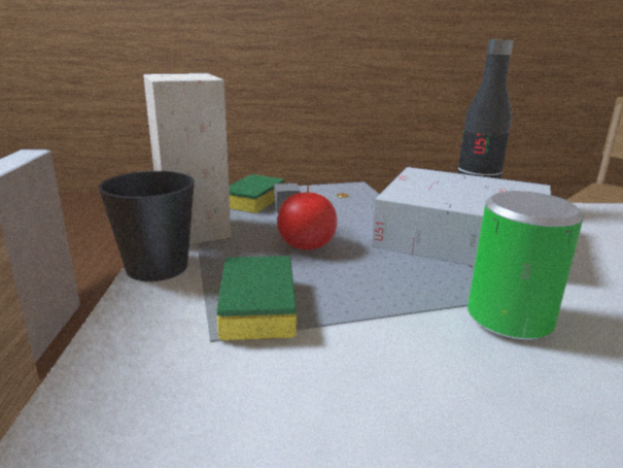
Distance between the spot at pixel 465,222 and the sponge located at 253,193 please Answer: 288 millimetres
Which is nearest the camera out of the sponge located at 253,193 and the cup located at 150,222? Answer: the cup
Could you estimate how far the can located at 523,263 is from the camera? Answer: 372 millimetres
